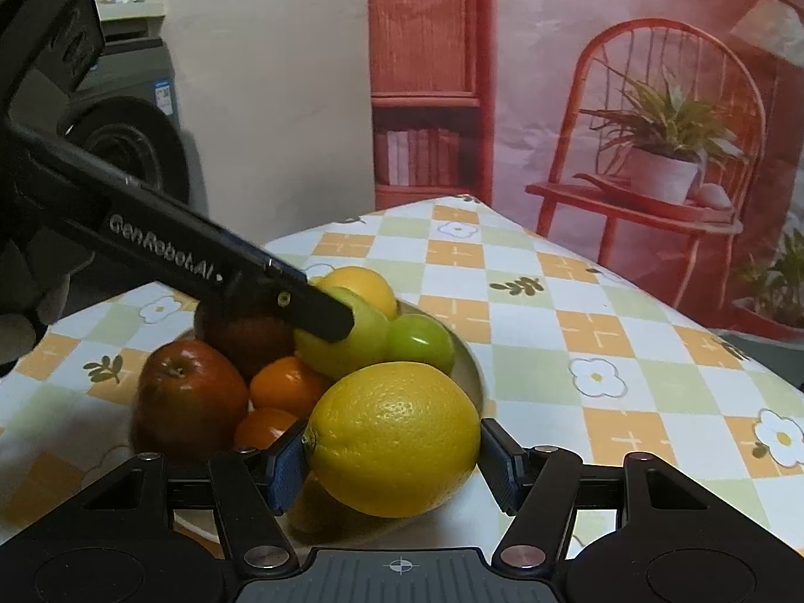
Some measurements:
The lemon at (394, 433) is approximately 50 millimeters in width.
The camera is separated from the shallow pale round bowl by 168 millimeters.
The distance between the lens and the lemon at (394, 433) is 115 millimeters.
